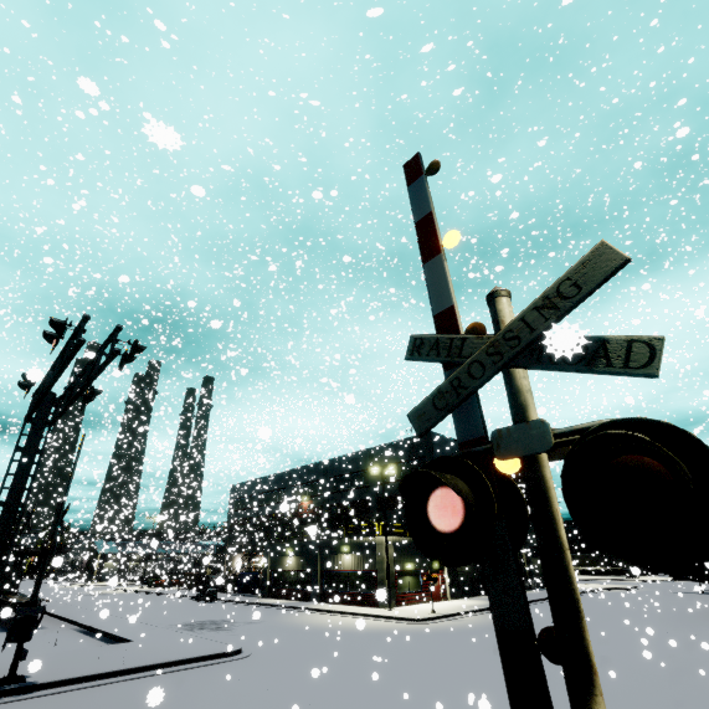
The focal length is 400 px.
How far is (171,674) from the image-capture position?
13184mm

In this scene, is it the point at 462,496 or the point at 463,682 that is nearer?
the point at 462,496

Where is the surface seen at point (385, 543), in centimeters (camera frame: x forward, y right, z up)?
(2957, 233, -1435)

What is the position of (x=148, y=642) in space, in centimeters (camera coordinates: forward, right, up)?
(1731, -930, -1303)

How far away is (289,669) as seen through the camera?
13606 mm

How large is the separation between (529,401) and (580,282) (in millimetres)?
899

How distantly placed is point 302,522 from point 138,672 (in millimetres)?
38400

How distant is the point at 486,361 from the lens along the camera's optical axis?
123 inches

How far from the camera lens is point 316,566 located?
3485 centimetres

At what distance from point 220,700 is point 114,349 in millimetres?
9993

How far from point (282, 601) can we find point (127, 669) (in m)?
24.6

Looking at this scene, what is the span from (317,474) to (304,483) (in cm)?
269

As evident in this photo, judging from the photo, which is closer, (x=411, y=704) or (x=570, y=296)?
(x=570, y=296)

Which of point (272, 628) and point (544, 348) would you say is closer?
point (544, 348)

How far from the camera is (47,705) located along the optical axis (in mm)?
10368

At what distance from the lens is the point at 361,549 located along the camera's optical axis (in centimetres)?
3208

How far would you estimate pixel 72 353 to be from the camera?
32.4 ft

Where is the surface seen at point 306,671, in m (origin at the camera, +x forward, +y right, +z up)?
(13.43, -1.69, -11.07)

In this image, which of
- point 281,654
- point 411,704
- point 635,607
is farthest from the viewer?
point 635,607

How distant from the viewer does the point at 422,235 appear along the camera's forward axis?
4.36 meters

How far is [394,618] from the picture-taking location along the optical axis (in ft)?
79.6

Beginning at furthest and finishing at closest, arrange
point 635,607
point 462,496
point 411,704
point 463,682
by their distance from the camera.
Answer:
point 635,607
point 463,682
point 411,704
point 462,496

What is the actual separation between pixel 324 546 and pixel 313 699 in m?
25.9
